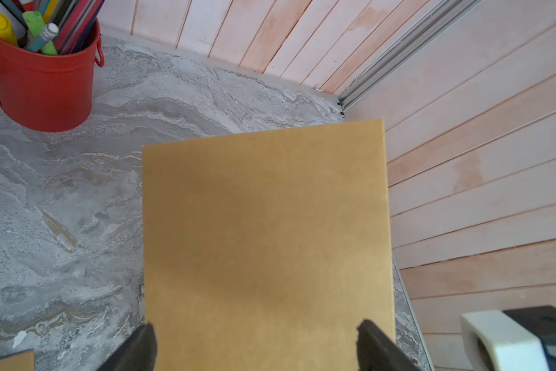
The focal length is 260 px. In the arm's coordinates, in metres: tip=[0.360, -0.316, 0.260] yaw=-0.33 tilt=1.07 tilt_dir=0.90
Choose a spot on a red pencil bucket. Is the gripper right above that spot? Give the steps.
Red pencil bucket: pixel (42, 85)
Where the gripper would land: (170, 336)
Error right in the image ≈ -0.136 m
Error up in the image ≈ 0.192 m
Image right, in the arm's axes = (cos(yaw), sin(yaw)) = (cos(-0.33), sin(-0.33)) = (0.946, -0.324)
Image up, in the arm's axes = (-sin(yaw), cos(yaw)) = (0.324, 0.946)
Move = error right × image right + error up × image up = -0.136 × (0.946, -0.324) + 0.192 × (0.324, 0.946) = (-0.066, 0.226) m
Goal = tip + move = (0.360, -0.316) + (-0.066, 0.226) = (0.294, -0.090) m
Distance to move = √((-0.066)² + 0.226²) = 0.235 m
Lined up (within 0.02 m)? 0.235 ≥ 0.02, so no
